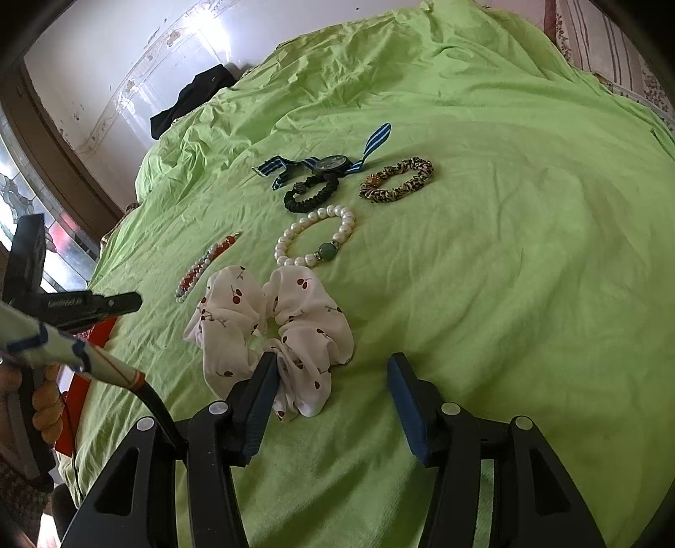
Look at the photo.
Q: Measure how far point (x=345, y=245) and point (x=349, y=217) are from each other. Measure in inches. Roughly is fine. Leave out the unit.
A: 1
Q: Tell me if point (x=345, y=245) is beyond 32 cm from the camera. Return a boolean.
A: False
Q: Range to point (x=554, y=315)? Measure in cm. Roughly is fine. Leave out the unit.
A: 8
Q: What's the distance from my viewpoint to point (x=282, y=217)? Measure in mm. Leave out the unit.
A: 236
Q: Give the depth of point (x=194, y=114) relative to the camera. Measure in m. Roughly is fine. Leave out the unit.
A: 0.48
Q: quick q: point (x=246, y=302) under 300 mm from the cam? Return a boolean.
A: True
